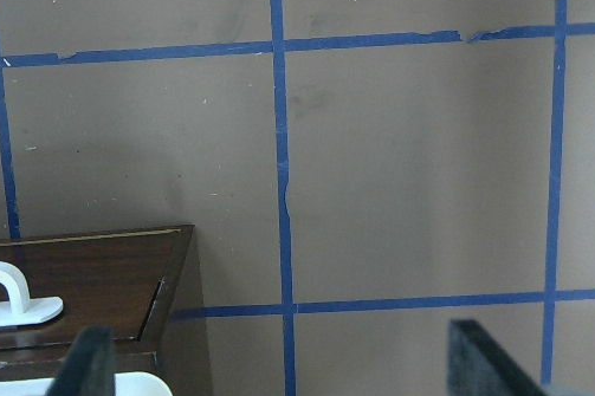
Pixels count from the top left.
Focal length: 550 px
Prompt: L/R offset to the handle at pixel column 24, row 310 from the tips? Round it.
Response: Left by 0.14 m

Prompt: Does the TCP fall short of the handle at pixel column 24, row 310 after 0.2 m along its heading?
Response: No

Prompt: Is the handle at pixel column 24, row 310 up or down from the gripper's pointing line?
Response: Down

